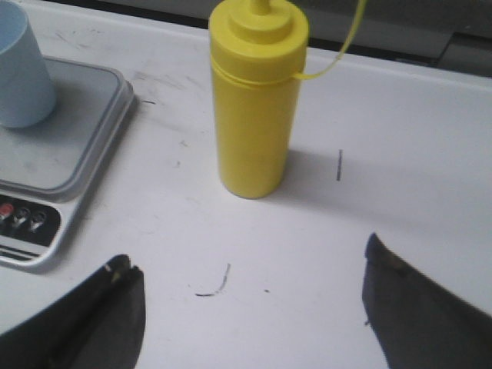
Prompt: Which side of the bottle at column 258, row 36, right or left as the camera sees it, would you poke so that it slides closer to the cup?
Response: right

Prompt: If the picture were reflected across its vertical centre line, is the cup then to the left or right of the bottle at column 258, row 36?
Response: right

Prompt: In a coordinate system for this image where y increases upward, would the bottle at column 258, row 36 get a lower y value than the cup?
Response: no

Prompt: When a scanner sweeps this picture from top to bottom, does it reach the cup later than the bottle at column 258, row 36?
Response: yes

Prompt: Which of the cup or the bottle at column 258, row 36 could the wrist camera touch with a shorter straight move?
Response: the bottle

